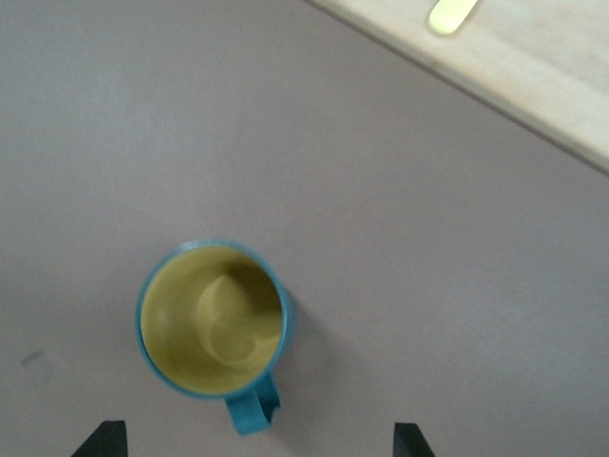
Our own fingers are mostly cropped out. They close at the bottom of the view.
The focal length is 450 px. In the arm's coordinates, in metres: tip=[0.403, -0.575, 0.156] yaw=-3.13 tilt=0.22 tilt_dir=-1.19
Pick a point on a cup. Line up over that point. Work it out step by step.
Cup: at (215, 325)
Going straight down, the gripper lands at: (293, 389)
Gap right in the picture ≈ -0.055 m
Gap up in the picture ≈ 0.048 m
Picture right, in the arm's axes = (cos(yaw), sin(yaw)) = (cos(-3.13), sin(-3.13)) = (-1.000, -0.012)
Picture up, in the arm's axes = (-sin(yaw), cos(yaw)) = (0.012, -1.000)
Move = gap right · picture right + gap up · picture up = -0.055 · (-1.000, -0.012) + 0.048 · (0.012, -1.000) = (0.056, -0.047) m
Target = tip + move = (0.403, -0.575) + (0.056, -0.047) = (0.459, -0.622) m
Length of the move = √(0.056² + (-0.047)²) = 0.073 m
Lined up already (within 0.02 m)? 0.073 ≥ 0.02, so no
